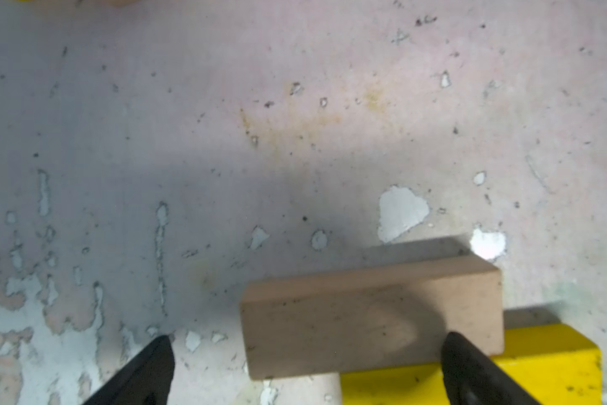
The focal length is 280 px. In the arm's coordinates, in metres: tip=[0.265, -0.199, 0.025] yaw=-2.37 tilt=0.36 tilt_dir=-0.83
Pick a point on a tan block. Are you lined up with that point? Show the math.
Tan block: pixel (367, 314)
Spot straight below the gripper: (306, 333)
Gap right in the image ≈ 0.020 m
Gap up in the image ≈ 0.007 m
Image right, in the arm's axes = (cos(yaw), sin(yaw)) = (cos(-2.37), sin(-2.37)) = (-0.717, -0.697)
Image up, in the arm's axes = (-sin(yaw), cos(yaw)) = (0.697, -0.717)
Move = gap right * image right + gap up * image up = 0.020 * (-0.717, -0.697) + 0.007 * (0.697, -0.717) = (-0.009, -0.019) m
Goal = tip + move = (0.265, -0.199) + (-0.009, -0.019) = (0.256, -0.218) m
Length of the move = sqrt((-0.009)^2 + (-0.019)^2) = 0.021 m
Lined up (within 0.02 m)? 0.021 >= 0.02, so no
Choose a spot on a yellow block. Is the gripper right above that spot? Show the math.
Yellow block: pixel (545, 358)
Spot straight below the gripper: (306, 333)
Gap right in the image ≈ 0.083 m
Gap up in the image ≈ -0.008 m
Image right, in the arm's axes = (cos(yaw), sin(yaw)) = (cos(-2.37), sin(-2.37)) = (-0.717, -0.697)
Image up, in the arm's axes = (-sin(yaw), cos(yaw)) = (0.697, -0.717)
Move = gap right * image right + gap up * image up = 0.083 * (-0.717, -0.697) + (-0.008) * (0.697, -0.717) = (-0.065, -0.052) m
Goal = tip + move = (0.265, -0.199) + (-0.065, -0.052) = (0.200, -0.251) m
Length of the move = sqrt((-0.065)^2 + (-0.052)^2) = 0.083 m
Lined up (within 0.02 m)? 0.083 >= 0.02, so no
